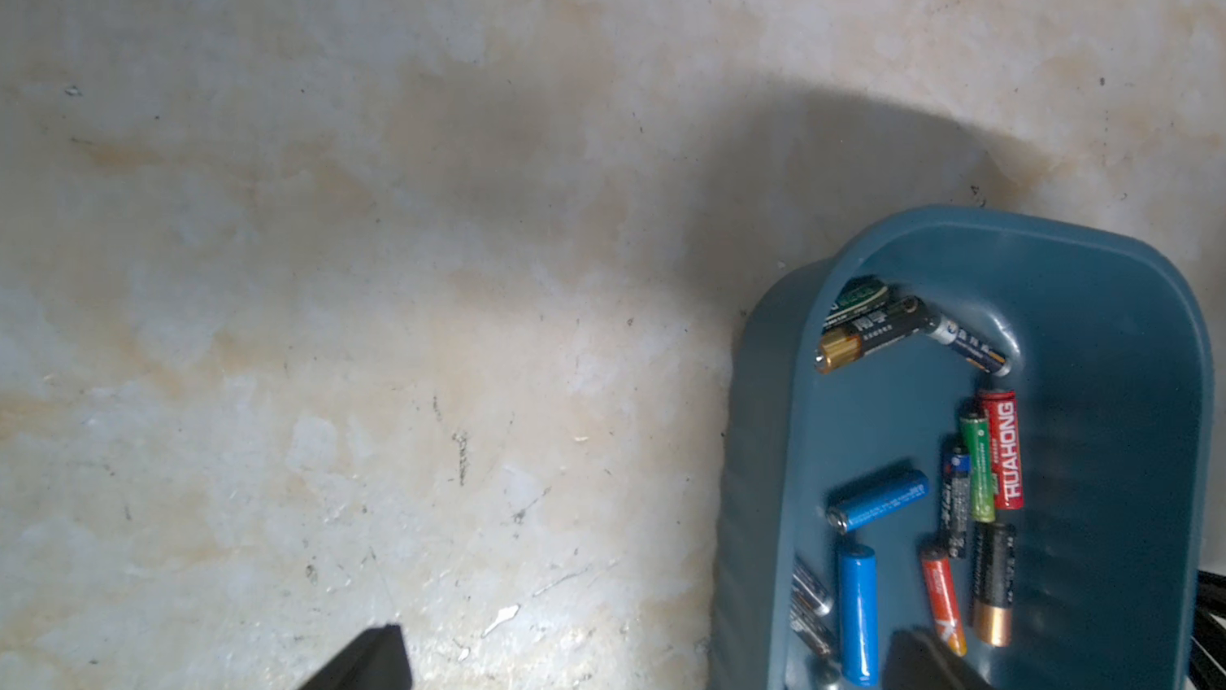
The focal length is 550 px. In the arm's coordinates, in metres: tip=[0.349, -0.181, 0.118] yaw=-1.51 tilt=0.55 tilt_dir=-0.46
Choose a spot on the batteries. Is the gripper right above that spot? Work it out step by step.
Batteries: pixel (858, 610)
Spot straight below the gripper: (580, 495)
Error right in the image ≈ 0.106 m
Error up in the image ≈ -0.048 m
Image right, in the arm's axes = (cos(yaw), sin(yaw)) = (cos(-1.51), sin(-1.51)) = (0.061, -0.998)
Image up, in the arm's axes = (-sin(yaw), cos(yaw)) = (0.998, 0.061)
Move = error right · image right + error up · image up = 0.106 · (0.061, -0.998) + (-0.048) · (0.998, 0.061) = (-0.041, -0.109) m
New position = tip + move = (0.349, -0.181) + (-0.041, -0.109) = (0.308, -0.290) m
Length of the move = √((-0.041)² + (-0.109)²) = 0.116 m
Lined up (within 0.02 m)? 0.116 ≥ 0.02, so no
